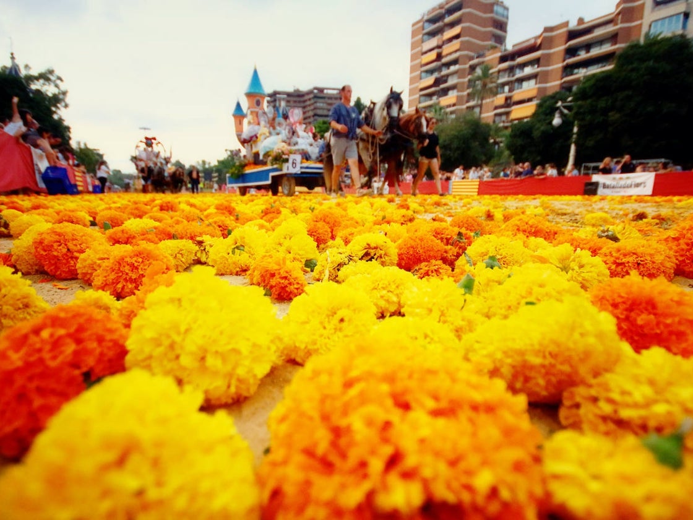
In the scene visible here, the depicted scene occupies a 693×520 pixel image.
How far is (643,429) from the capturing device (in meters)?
0.92

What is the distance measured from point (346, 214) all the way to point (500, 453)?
158 inches

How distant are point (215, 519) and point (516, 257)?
8.01 ft

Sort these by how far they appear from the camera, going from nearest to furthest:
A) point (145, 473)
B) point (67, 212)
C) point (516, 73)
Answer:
point (145, 473) < point (67, 212) < point (516, 73)

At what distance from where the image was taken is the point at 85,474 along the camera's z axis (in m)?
0.61

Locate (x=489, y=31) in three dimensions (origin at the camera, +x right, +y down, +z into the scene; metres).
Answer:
(32.68, -52.41, 78.70)

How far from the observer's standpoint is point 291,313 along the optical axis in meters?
1.60

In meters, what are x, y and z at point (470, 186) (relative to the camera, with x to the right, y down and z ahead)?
(7.63, -4.57, 21.12)

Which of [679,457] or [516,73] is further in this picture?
[516,73]

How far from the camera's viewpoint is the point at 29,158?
979cm

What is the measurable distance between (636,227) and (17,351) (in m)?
5.64

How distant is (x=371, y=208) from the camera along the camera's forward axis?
234 inches

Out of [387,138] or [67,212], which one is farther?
[387,138]

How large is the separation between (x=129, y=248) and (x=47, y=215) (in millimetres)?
3091

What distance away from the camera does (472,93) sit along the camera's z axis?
6890cm

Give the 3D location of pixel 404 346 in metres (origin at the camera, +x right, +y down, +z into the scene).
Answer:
(0.18, 0.26, 1.05)

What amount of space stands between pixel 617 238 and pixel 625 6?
76448mm

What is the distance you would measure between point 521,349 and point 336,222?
3.11m

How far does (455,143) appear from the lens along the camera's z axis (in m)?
47.0

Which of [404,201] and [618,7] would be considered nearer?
[404,201]

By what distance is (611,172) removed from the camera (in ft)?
67.9

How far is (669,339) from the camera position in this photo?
1.37 meters

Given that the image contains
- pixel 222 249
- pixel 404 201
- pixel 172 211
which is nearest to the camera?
pixel 222 249
